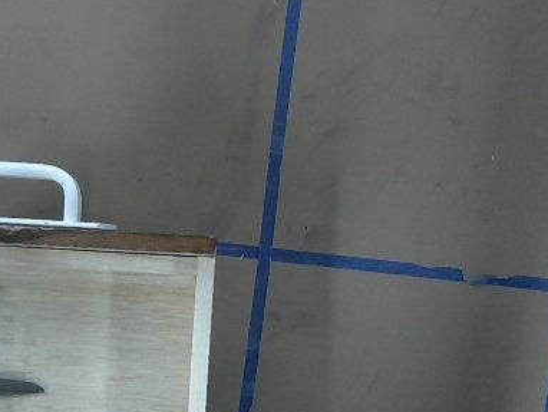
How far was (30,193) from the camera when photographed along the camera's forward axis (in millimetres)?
487

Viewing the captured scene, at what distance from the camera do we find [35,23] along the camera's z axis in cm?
48.4

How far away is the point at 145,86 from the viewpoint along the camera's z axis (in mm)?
492

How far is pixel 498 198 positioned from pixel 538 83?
3.49 inches

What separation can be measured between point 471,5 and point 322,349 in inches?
10.89

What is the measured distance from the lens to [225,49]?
19.52 inches

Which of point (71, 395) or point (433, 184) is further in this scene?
point (433, 184)

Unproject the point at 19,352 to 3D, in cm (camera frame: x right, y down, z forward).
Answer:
(-14.9, 8.6, 37.7)

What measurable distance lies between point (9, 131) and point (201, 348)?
0.803 ft

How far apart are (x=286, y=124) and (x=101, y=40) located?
149mm

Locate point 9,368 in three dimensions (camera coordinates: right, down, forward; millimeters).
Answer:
(-155, 95, 375)

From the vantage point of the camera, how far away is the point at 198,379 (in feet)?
1.137

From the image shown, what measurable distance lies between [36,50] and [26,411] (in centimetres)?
26.0

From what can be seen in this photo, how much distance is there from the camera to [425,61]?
1.669 ft

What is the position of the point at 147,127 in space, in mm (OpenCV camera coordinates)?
(-94, -58, 493)

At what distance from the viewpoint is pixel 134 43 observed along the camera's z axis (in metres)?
0.490

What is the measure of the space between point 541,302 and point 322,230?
0.581ft

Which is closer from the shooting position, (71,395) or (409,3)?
(71,395)

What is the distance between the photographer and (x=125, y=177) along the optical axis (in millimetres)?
492

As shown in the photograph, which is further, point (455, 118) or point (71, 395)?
point (455, 118)

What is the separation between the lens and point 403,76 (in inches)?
19.98
